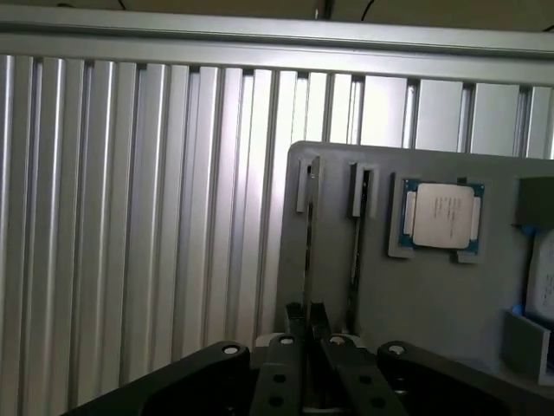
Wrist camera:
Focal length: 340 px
So how far away from us is point (476, 327) in this picture?
About 235 millimeters.
For the log: distance between point (428, 50) and point (453, 161)?
About 82 millimeters.
Estimate the camera's range to point (492, 35).
About 237 millimeters.
What depth would a depth sensor at the camera report for point (79, 48)?
About 252 millimeters.
